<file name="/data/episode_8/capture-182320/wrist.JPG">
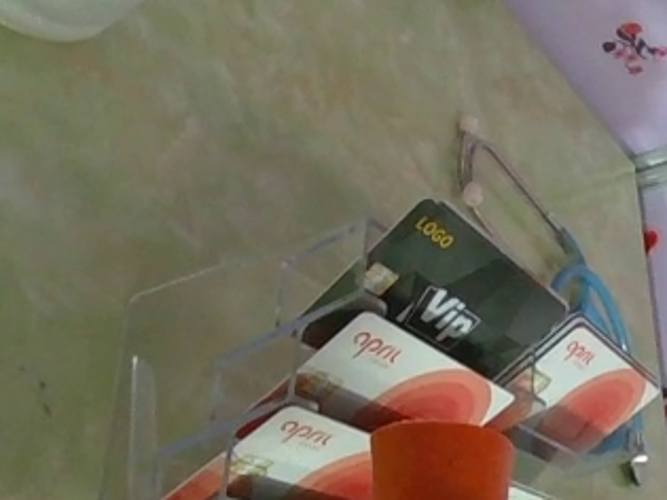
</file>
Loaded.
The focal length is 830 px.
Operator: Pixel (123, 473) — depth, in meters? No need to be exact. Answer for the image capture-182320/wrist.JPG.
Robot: The camera is separated from pixel (123, 473) by 0.26m.
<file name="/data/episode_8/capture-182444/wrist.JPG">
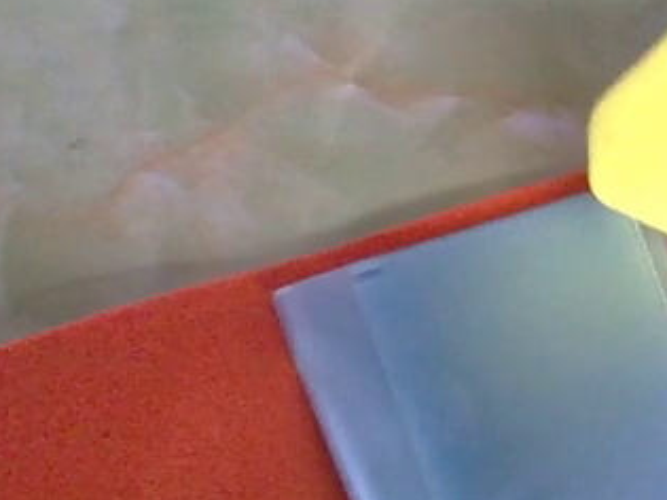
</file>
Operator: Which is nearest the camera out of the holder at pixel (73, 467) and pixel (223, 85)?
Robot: The nearer to the camera, of the holder at pixel (73, 467) and pixel (223, 85), is the holder at pixel (73, 467).
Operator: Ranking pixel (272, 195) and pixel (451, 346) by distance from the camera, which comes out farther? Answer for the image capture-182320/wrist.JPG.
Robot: For pixel (272, 195) versus pixel (451, 346), the deeper object is pixel (272, 195).
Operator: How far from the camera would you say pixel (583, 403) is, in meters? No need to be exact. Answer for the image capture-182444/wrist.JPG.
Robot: Seen from the camera, pixel (583, 403) lies at a depth of 0.13m.
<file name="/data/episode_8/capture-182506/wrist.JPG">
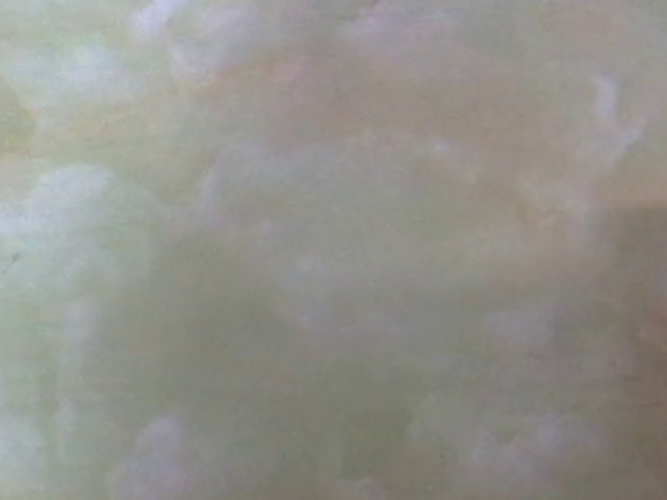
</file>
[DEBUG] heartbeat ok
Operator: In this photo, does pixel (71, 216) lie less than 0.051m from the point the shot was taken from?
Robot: no
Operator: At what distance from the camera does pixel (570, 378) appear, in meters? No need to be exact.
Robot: From the viewpoint of this photo, pixel (570, 378) is 0.11m away.
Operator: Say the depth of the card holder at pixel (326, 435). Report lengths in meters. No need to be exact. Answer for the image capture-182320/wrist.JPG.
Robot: From the lens, the card holder at pixel (326, 435) is about 0.23m away.
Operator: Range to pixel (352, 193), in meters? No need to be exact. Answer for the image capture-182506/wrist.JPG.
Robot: The camera is separated from pixel (352, 193) by 0.12m.
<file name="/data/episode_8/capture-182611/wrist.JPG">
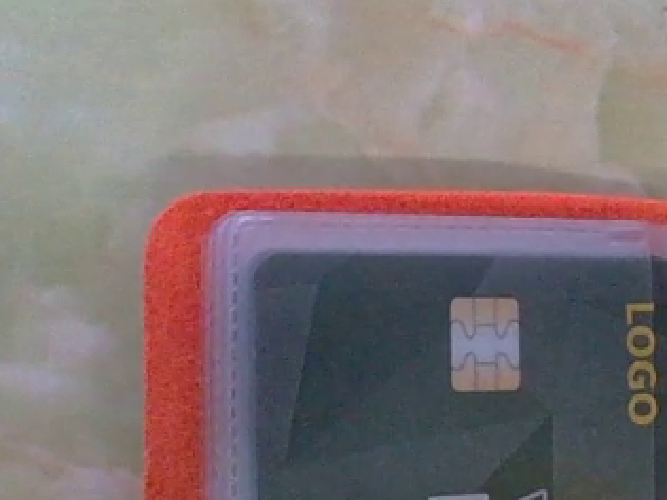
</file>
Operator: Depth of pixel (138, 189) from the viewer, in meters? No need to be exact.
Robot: Looking through the camera, pixel (138, 189) is about 0.11m away.
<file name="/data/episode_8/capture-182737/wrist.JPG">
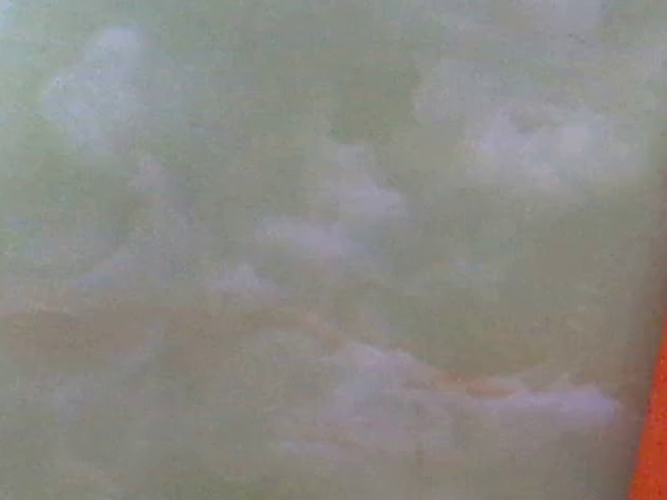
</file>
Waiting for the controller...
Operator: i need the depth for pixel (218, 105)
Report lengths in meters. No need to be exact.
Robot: Pixel (218, 105) has a depth from the camera of 0.10m.
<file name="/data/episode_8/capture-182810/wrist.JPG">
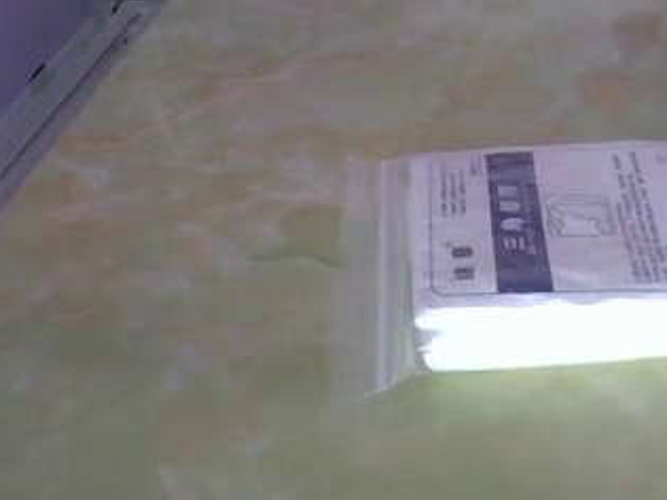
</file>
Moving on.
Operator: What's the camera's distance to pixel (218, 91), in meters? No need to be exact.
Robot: Pixel (218, 91) has a depth from the camera of 0.34m.
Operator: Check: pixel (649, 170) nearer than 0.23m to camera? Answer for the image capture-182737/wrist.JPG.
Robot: yes
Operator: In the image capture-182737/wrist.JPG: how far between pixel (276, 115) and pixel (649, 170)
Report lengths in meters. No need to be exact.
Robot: The direct distance between pixel (276, 115) and pixel (649, 170) works out to 0.04m.
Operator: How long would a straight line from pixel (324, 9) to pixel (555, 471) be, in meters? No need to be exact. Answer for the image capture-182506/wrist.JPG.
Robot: The actual distance between pixel (324, 9) and pixel (555, 471) is close to 0.08m.
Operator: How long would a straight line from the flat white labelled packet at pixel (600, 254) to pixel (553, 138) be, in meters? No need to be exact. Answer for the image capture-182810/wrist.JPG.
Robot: As the crow flies, the flat white labelled packet at pixel (600, 254) to pixel (553, 138) is 0.09m.
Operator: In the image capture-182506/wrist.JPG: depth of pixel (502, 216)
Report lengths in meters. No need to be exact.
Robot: The scene depth at pixel (502, 216) is 0.12m.
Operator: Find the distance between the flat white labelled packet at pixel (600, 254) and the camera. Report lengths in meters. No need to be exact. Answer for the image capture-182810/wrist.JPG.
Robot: The z-distance from the camera to the flat white labelled packet at pixel (600, 254) is 0.20m.
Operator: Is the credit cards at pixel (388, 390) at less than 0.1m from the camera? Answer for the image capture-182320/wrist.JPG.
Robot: no
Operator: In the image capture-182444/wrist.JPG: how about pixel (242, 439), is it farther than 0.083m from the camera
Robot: yes
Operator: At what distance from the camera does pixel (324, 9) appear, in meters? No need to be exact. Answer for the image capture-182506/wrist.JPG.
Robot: The camera sees pixel (324, 9) at a depth of 0.13m.
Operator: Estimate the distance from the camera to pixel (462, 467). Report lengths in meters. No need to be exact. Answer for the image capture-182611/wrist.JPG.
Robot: The depth of pixel (462, 467) is 0.10m.
